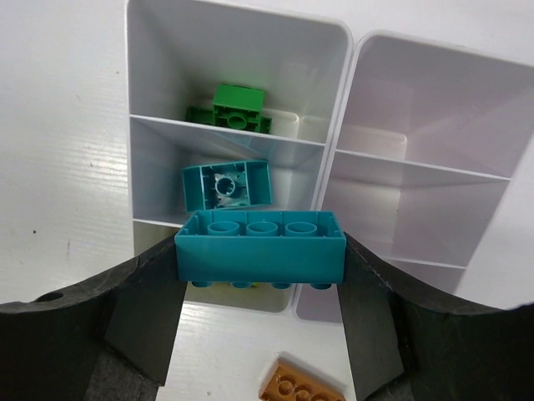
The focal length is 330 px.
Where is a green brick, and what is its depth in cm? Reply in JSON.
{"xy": [232, 109], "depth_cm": 21.5}
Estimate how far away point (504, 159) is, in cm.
16.9
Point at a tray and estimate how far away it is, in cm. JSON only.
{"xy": [434, 125], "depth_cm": 23.0}
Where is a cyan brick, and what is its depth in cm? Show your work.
Location: (261, 246)
Edge pixels: (176, 247), (344, 249)
Size in the image = √((344 - 176)² + (249 - 247)²) = 168 px
Real size ≈ 6.4 cm
Distance = focal length × real size / size in the image = 330 × 6.4 / 168 = 12.6 cm
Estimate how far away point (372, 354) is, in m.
0.091
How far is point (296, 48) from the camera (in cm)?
16.0
